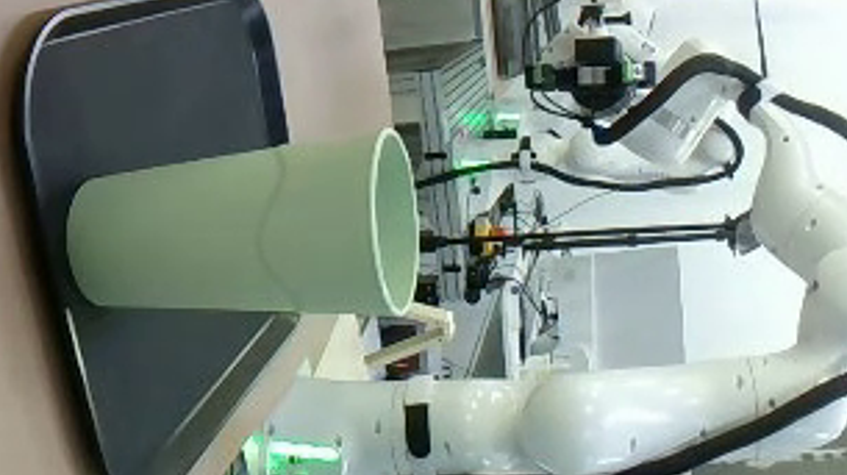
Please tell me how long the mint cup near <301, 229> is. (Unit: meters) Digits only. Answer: 0.169
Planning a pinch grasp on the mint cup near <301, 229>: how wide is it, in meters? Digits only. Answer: 0.070
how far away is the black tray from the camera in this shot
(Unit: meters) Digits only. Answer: 0.565
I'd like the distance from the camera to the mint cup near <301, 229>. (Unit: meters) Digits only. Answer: 0.419
